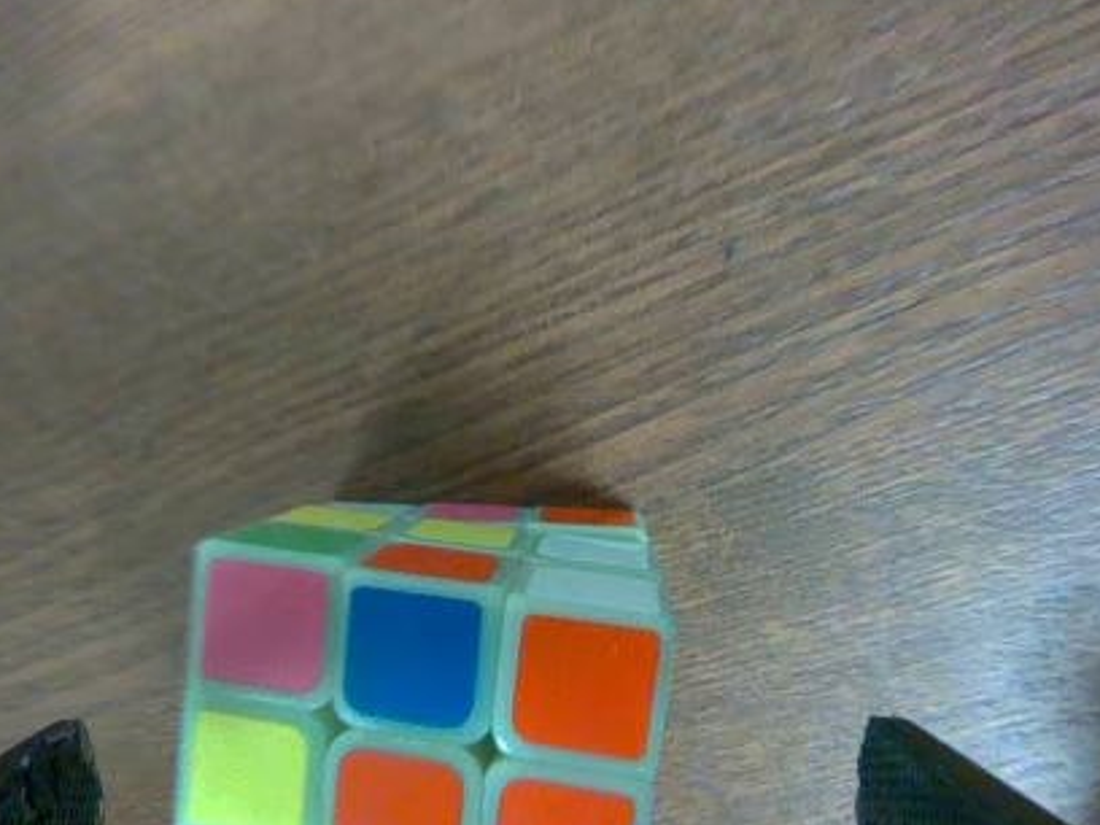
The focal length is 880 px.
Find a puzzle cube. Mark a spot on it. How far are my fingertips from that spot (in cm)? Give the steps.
Where the fingertips would meet: pixel (454, 771), depth ≈ 9.5 cm
Puzzle cube: pixel (424, 707), depth ≈ 9.9 cm
Forward = object depth − fingertip depth = 9.9 − 9.5 = 0.4 cm
Right of the fingertips ≈ -0.3 cm
Down from the fingertips ≈ -0.6 cm
Total distance = √(forward² + right² + down²) = √(0.4² + (-0.3)² + (-0.6)²) = 0.8 cm
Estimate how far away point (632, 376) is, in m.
0.147
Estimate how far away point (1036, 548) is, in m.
0.138
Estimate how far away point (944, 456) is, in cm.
13.9
